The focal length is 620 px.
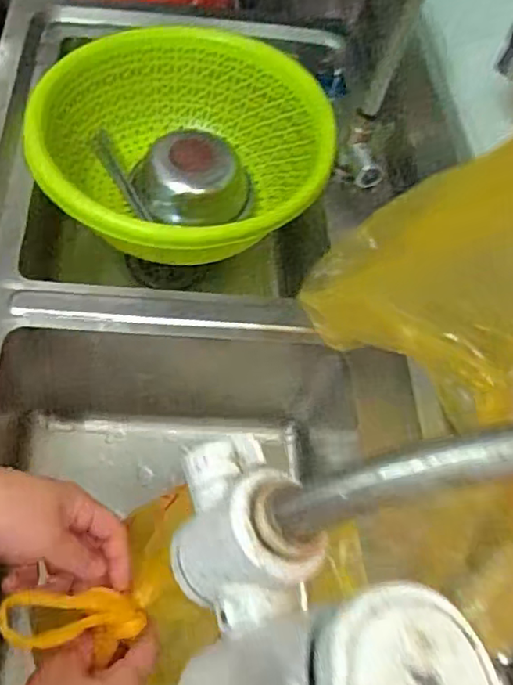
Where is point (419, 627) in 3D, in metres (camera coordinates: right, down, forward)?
(0.047, 0.085, 0.192)

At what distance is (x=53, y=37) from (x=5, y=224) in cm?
34.0

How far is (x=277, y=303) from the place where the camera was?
1.999ft

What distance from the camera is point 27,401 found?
680 mm

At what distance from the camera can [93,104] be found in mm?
807

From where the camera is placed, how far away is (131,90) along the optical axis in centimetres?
83.5

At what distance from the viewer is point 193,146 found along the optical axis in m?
0.770

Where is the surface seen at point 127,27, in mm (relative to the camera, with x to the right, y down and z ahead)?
(-174, -417, 820)

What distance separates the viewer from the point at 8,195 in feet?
2.080

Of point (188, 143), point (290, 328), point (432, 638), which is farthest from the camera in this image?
point (188, 143)

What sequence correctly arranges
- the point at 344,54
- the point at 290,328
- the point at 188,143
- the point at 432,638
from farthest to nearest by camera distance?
the point at 344,54, the point at 188,143, the point at 290,328, the point at 432,638

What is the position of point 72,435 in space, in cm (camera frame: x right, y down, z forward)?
(-21.4, 10.8, 69.5)

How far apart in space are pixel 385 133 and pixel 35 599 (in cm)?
56.4

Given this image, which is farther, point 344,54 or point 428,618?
point 344,54

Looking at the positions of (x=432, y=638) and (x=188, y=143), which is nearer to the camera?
(x=432, y=638)

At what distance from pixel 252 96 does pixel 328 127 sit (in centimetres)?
15.2

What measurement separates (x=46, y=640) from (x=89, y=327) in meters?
0.280

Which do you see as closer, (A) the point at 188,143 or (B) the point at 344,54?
(A) the point at 188,143

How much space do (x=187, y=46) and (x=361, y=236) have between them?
518 millimetres

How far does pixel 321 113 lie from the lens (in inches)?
30.28

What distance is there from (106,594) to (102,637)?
31 mm

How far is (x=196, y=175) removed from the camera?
74.9 centimetres

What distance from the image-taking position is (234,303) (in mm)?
604
